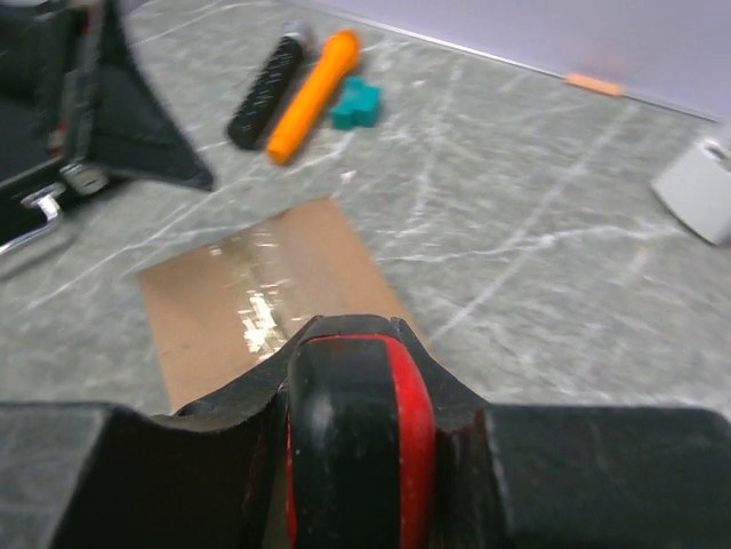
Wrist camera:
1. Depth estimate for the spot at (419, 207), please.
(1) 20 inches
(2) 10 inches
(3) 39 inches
(1) 20 inches
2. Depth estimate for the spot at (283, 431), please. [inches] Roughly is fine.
3 inches.
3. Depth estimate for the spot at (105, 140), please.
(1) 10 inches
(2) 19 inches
(1) 10 inches
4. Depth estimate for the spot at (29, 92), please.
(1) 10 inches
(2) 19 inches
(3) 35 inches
(1) 10 inches
